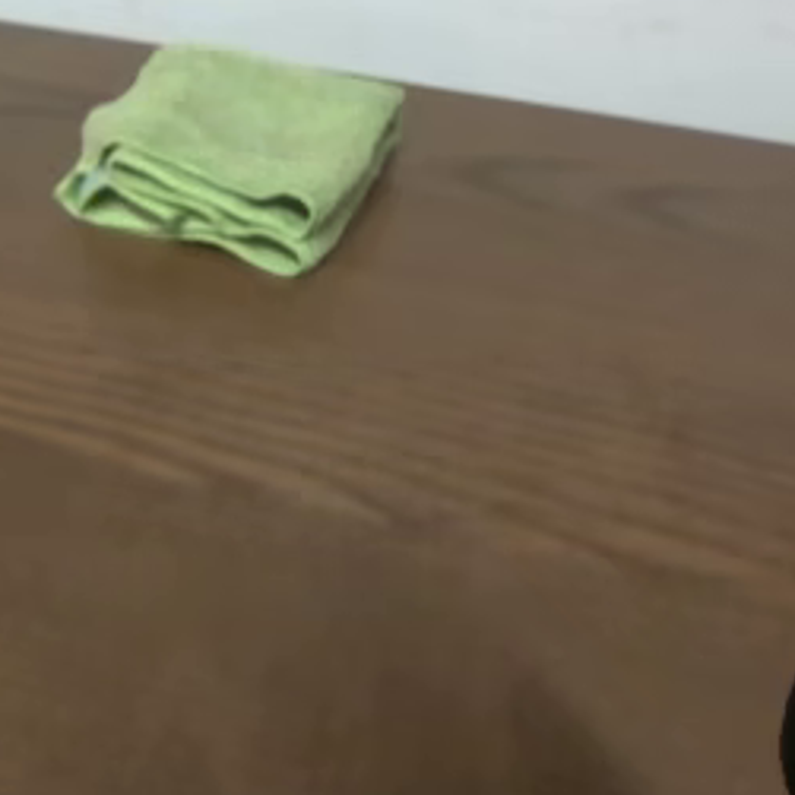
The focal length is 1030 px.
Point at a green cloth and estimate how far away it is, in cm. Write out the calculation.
Location: (242, 144)
Endpoints: (93, 113), (365, 187)
Span in the image = √((365 - 93)² + (187 - 113)²) = 282 px
Real span ≈ 12.8 cm
Distance from the camera = focal length × real span / span in the image = 1030 × 12.8 / 282 = 46.8 cm
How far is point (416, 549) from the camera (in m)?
0.321
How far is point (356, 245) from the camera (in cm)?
46.5
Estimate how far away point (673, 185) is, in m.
0.534
